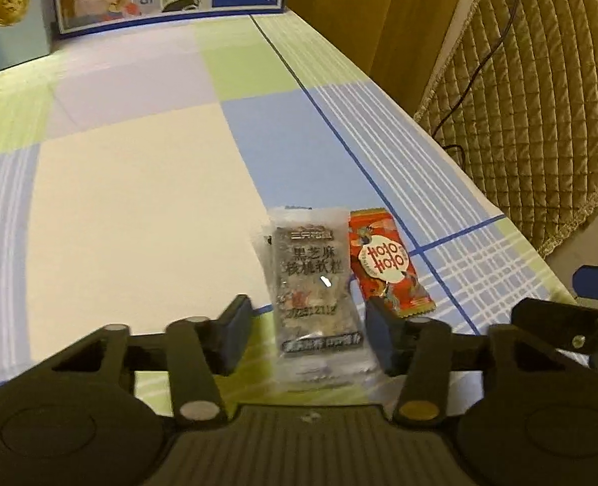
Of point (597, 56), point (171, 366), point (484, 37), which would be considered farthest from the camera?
point (484, 37)

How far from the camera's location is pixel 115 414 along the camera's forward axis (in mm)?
57

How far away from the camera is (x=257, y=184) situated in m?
0.231

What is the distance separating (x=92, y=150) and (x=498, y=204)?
0.687 meters

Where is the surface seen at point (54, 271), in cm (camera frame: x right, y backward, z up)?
(-13.3, -17.3, -1.8)

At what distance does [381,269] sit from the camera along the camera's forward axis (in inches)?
7.44

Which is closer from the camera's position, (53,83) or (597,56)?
(53,83)

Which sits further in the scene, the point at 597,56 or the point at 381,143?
the point at 597,56

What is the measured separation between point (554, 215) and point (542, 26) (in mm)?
333

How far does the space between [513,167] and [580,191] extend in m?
0.145

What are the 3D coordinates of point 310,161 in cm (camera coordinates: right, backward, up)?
(0.8, -25.0, 5.5)

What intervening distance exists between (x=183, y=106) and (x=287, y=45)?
15.4cm

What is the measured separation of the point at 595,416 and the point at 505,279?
184mm

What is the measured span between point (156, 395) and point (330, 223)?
0.117m

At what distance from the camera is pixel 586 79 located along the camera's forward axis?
0.426m

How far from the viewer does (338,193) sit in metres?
0.236

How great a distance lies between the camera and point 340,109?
0.294 m

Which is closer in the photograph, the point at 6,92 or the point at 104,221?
the point at 104,221

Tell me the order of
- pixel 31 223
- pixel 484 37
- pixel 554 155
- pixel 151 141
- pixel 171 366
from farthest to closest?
1. pixel 484 37
2. pixel 554 155
3. pixel 151 141
4. pixel 31 223
5. pixel 171 366

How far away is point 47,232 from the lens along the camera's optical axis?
0.607 feet

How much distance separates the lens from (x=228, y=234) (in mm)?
206

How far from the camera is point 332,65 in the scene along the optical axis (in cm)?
33.7

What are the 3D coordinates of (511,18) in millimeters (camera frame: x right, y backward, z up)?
(379, -498, 392)
